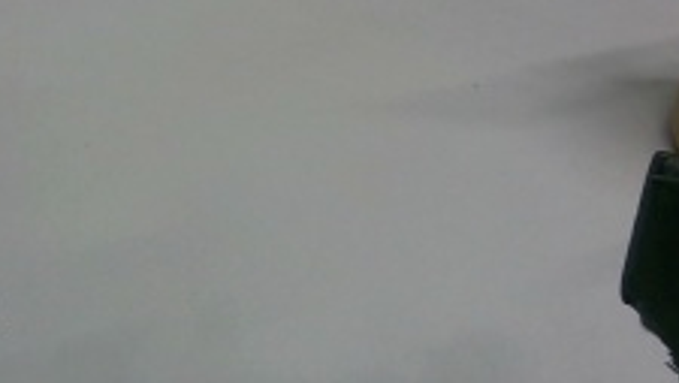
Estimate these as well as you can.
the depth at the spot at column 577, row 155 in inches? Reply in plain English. It's 10.8 inches away.
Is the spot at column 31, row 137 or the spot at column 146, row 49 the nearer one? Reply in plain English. The spot at column 31, row 137 is closer to the camera.
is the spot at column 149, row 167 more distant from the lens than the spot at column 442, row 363 Yes
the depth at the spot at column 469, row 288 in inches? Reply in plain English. About 8.5 inches from the camera.
